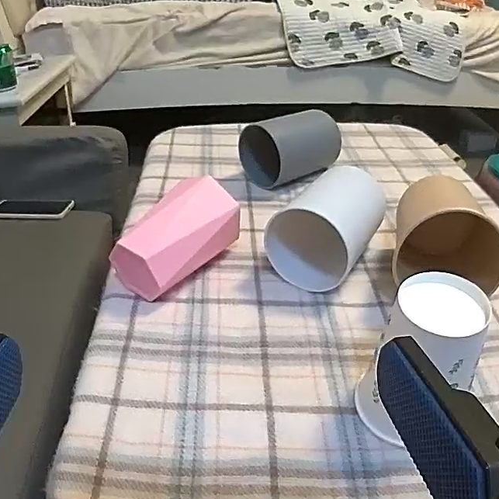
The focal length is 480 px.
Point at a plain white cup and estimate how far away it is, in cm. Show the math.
Location: (317, 239)
Opposite edges: (292, 201), (362, 252)
Span in the image = sqrt((362 - 292)^2 + (252 - 201)^2) = 87 px
Real span: about 6.3 cm
Distance from the camera = focal length * real span / span in the image = 480 * 6.3 / 87 = 34.8 cm
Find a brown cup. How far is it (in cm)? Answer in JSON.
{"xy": [446, 232], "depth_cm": 36.3}
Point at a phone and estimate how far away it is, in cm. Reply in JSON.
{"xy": [11, 207], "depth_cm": 90.1}
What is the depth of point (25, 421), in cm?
48.6
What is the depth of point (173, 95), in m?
1.574
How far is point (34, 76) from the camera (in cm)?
121.5
